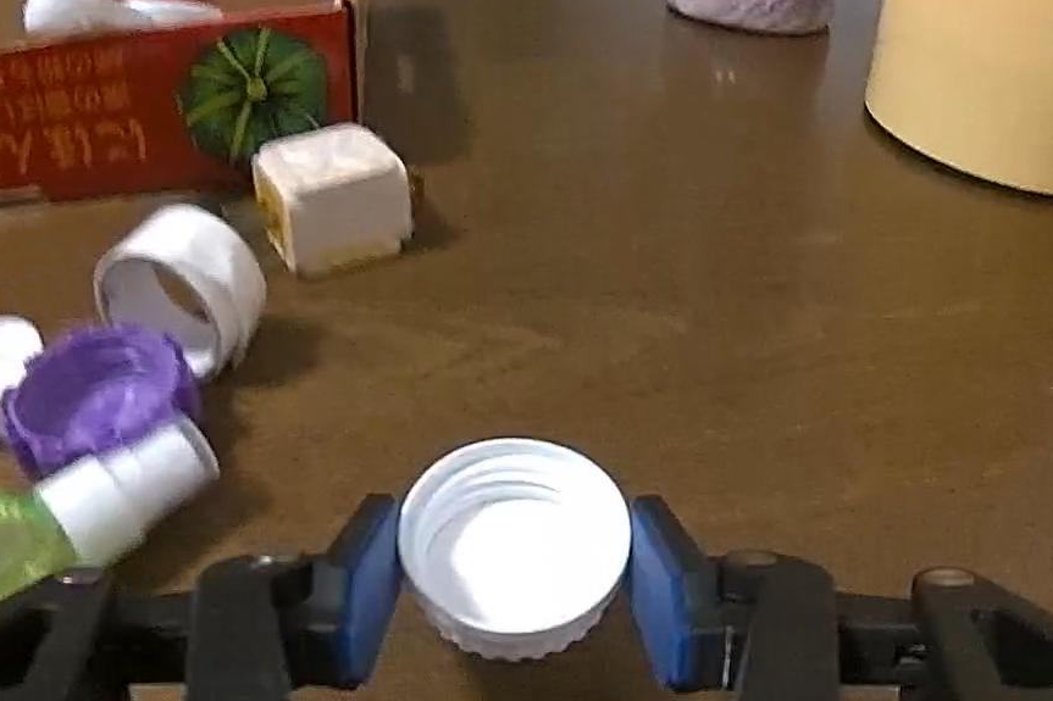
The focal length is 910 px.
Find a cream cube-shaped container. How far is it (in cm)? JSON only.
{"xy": [333, 201], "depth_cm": 28.4}
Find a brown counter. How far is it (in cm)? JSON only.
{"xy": [819, 301], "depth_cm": 28.6}
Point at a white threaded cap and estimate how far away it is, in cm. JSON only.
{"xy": [514, 563], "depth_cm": 13.0}
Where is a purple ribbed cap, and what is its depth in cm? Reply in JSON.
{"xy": [101, 396], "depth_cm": 22.7}
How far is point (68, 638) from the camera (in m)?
0.075
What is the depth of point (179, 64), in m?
0.312
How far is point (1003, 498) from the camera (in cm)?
21.2
